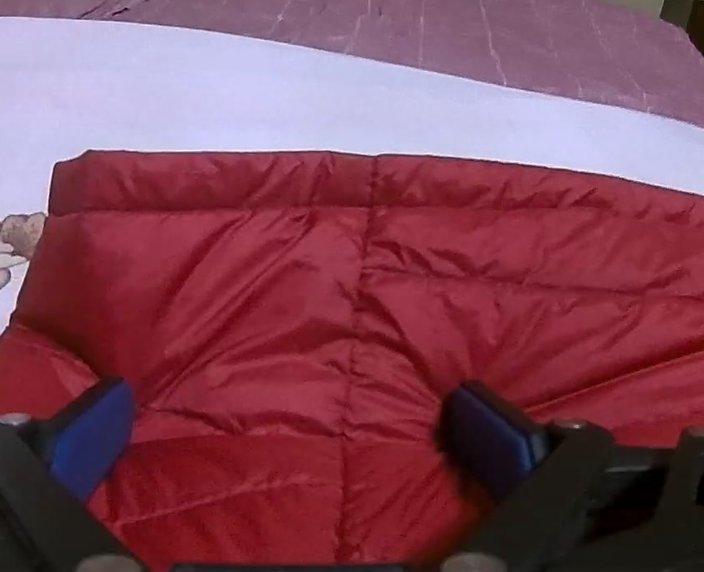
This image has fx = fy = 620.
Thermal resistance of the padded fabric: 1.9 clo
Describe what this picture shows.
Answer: A shiny, padded garment lies on a pale surface, with a gripper's two blue-padded fingers pressing into it and a purplish-pink covering behind.
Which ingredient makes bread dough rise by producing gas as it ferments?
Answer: Yeast
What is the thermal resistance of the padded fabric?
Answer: The padded fabric has a thermal resistance of 1.9 clo.
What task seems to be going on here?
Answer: The gripper seems to be handling a padded garment, perhaps to fold it or straighten it out.
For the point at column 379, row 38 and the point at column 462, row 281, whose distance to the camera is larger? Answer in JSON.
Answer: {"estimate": "point at column 379, row 38"}
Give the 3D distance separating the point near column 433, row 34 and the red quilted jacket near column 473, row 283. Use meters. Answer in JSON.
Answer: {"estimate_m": 1.100}
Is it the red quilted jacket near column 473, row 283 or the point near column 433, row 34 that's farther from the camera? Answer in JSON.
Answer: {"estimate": "point near column 433, row 34"}
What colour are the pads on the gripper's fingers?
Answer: The pads are blue.
